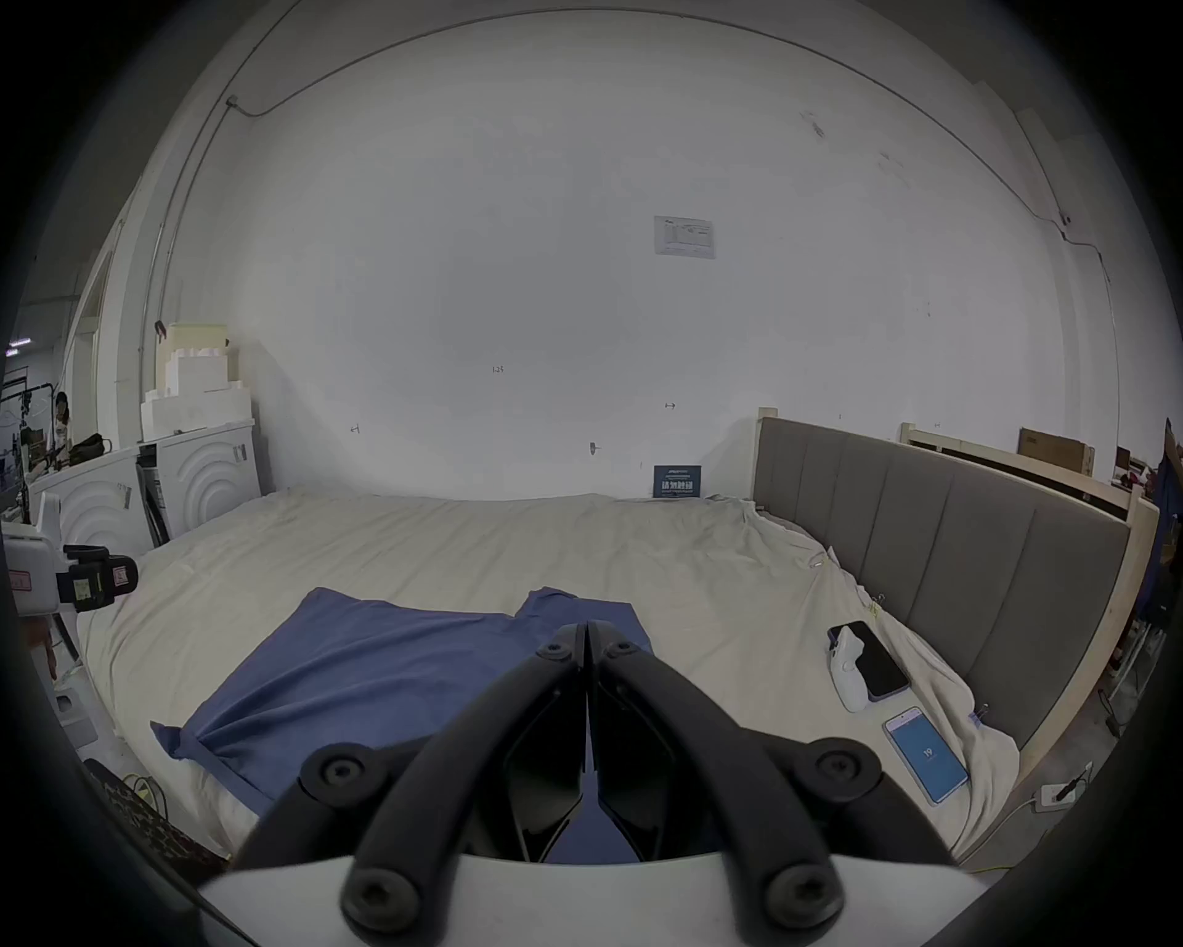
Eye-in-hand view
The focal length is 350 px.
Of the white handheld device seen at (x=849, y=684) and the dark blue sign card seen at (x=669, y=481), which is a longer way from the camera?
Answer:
dark blue sign card
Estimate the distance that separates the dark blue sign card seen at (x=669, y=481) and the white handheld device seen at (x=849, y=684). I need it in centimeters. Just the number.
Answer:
95.8
